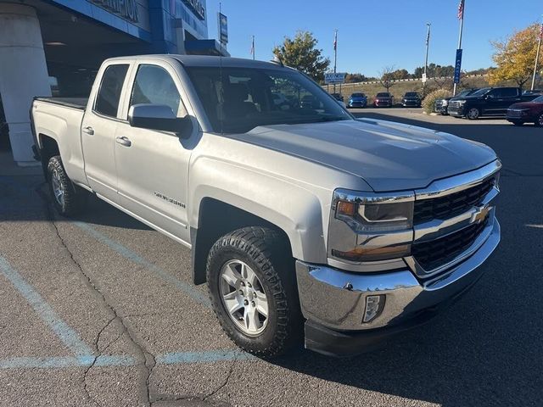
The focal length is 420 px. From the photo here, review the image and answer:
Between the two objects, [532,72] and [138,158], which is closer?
[138,158]

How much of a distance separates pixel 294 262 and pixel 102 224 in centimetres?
381

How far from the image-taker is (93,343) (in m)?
2.98

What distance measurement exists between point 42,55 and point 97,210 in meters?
5.66

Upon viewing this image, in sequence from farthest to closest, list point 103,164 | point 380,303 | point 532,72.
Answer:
point 532,72, point 103,164, point 380,303

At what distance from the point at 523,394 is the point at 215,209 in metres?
2.25

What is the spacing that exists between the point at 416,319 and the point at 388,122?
2.02 metres

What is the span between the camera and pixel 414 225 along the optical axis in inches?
88.6

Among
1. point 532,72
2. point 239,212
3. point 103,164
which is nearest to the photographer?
point 239,212

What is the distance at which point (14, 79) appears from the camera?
30.0 feet

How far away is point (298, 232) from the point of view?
2.27m

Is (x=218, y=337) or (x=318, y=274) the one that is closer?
(x=318, y=274)

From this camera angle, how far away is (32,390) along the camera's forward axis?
2.53 m

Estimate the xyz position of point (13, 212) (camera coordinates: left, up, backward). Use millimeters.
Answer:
(3726, -128, -6008)

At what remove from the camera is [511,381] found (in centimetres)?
258

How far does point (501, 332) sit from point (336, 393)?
1.43 meters

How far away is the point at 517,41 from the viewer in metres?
44.9

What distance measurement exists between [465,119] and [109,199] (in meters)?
23.8

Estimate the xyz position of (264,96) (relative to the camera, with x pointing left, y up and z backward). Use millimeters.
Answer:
(66, 982, -3811)

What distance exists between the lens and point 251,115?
11.3 ft

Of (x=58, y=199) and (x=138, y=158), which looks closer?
(x=138, y=158)

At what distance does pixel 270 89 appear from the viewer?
3910 mm

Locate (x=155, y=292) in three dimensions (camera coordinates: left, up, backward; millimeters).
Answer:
(1026, -793, -3691)
